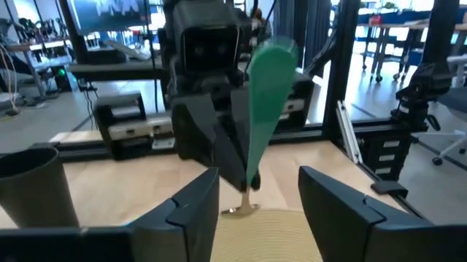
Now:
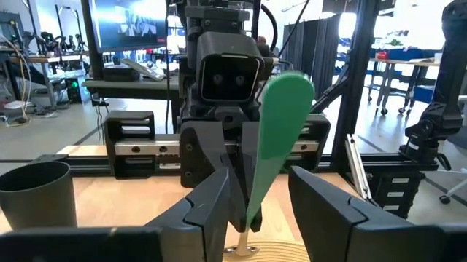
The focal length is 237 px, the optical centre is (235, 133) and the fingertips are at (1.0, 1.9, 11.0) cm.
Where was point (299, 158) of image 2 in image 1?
[287, 118]
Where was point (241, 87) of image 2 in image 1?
[224, 57]
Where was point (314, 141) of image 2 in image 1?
[300, 100]
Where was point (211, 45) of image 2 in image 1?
[189, 16]
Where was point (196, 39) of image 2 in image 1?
[171, 9]
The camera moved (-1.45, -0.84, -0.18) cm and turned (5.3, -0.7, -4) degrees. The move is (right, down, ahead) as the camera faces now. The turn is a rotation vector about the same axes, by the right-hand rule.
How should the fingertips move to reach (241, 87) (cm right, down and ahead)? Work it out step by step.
In image 1: (224, 57)
Lens distortion: small
Corrected for the turn = (224, 57) rotated by (-5.3, 0.7, 4) degrees = (232, 80)
Parallax in x = 232 - 241 = -9 px, too small to triangulate
Estimated depth: about 20.1 cm
Right of the camera = (x - centre x) * depth / focal length = (241 - 235) * 20.1 / 237 = 0.5 cm
Down from the camera = (y - centre y) * depth / focal length = (87 - 133) * 20.1 / 237 = -3.9 cm
Offset = (right, down, depth) - fingertips = (0.5, -3.9, 20.1) - (1.0, 1.9, 11.0) = (-0.5, -5.8, 9.1) cm
Would closing now pinch that exact spot? no
